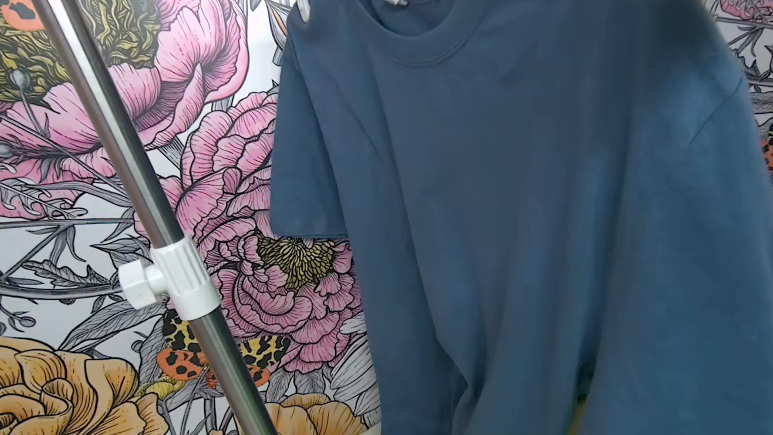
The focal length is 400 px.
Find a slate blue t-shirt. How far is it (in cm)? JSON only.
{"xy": [520, 137], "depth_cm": 29.9}
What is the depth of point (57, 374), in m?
0.433
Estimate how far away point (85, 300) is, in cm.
43.0
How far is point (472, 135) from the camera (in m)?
0.324
